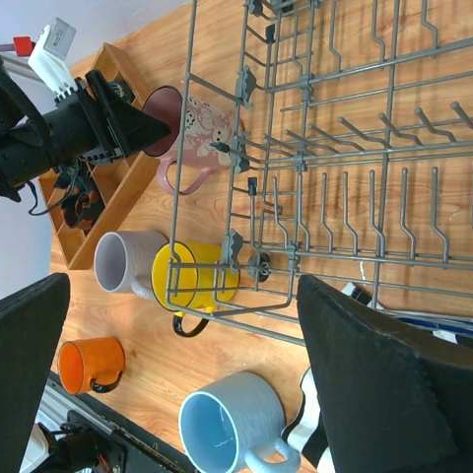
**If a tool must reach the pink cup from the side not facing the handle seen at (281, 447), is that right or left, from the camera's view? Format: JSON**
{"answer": "left"}

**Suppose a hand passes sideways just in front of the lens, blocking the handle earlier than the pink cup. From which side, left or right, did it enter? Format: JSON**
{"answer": "right"}

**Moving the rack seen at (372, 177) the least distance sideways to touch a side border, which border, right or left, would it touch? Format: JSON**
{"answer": "right"}

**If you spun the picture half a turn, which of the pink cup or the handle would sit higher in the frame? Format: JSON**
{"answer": "the handle"}

